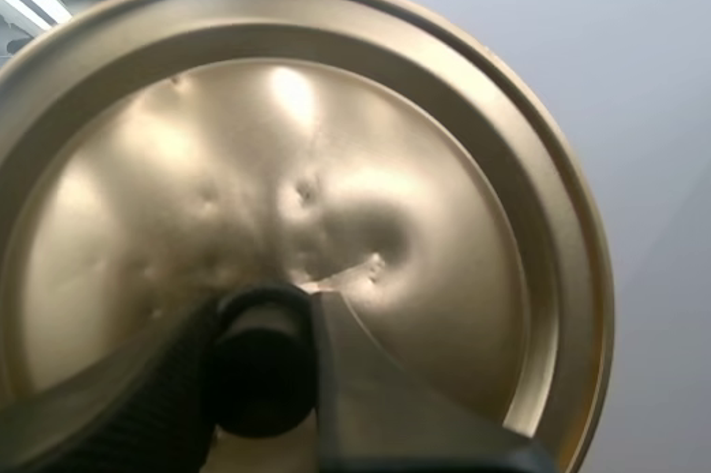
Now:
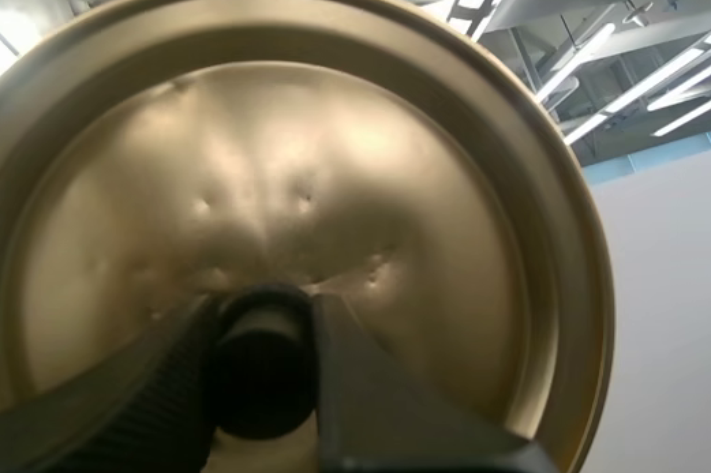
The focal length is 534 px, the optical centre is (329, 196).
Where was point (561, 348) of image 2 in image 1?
moved
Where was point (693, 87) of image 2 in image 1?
out of view
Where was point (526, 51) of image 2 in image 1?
out of view
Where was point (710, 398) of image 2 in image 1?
[623, 194]
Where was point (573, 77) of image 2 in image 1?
out of view
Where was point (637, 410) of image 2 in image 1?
hidden
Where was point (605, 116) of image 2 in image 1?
out of view
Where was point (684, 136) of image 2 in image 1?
out of view
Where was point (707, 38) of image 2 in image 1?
out of view
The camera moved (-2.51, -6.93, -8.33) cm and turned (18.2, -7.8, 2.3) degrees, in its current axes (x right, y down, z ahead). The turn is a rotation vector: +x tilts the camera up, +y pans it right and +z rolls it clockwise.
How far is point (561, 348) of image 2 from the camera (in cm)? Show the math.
Same point in image 1: it moved, so can't triangulate
Depth ≈ 15.6 cm
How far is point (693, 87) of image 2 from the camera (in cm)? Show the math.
Same point in image 1: out of view, so can't triangulate
Depth ≈ 535.7 cm
